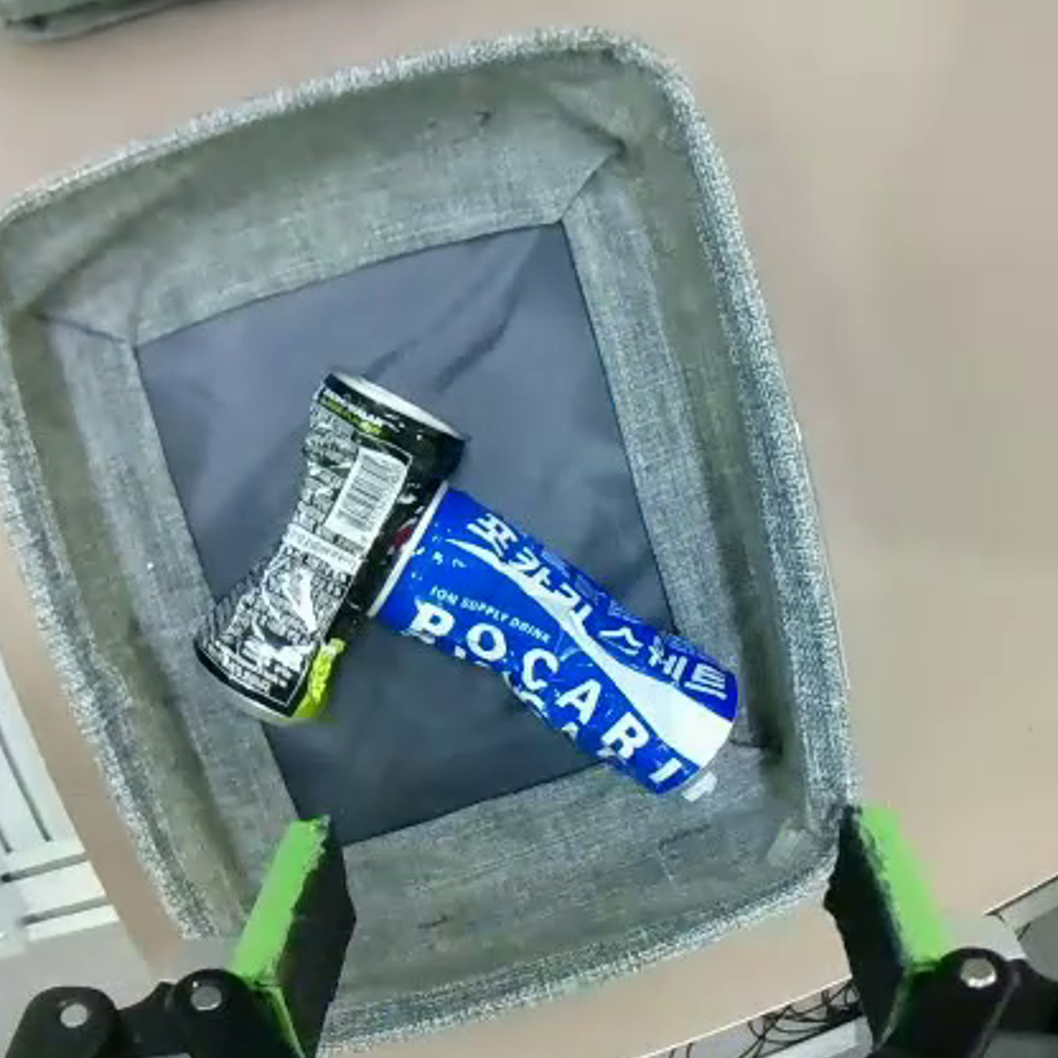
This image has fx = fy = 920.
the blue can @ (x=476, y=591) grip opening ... 4.6 cm
